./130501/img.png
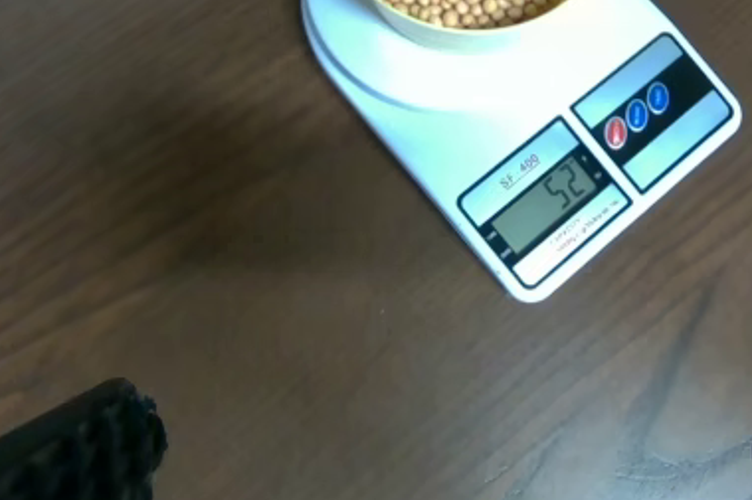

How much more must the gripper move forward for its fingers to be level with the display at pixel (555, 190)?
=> I'd say 205mm.
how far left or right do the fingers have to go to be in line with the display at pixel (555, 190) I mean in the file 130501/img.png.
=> Approximately 44mm right.
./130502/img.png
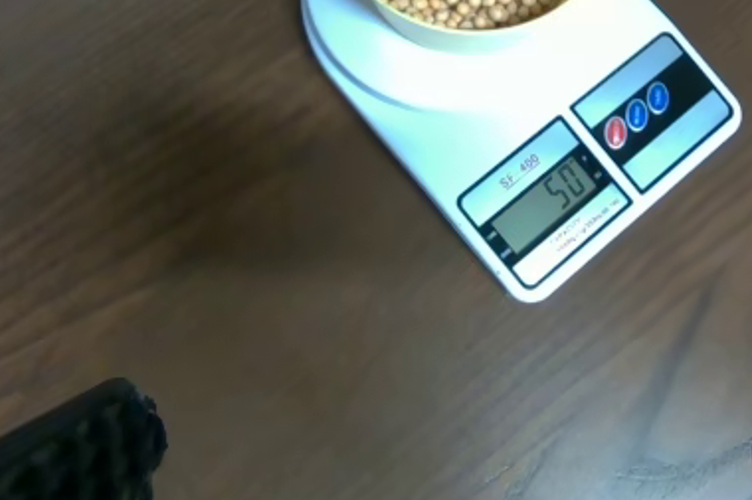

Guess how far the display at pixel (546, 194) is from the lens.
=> I'd estimate 305mm.
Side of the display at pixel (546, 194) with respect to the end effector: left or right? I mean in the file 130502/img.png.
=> The answer is right.
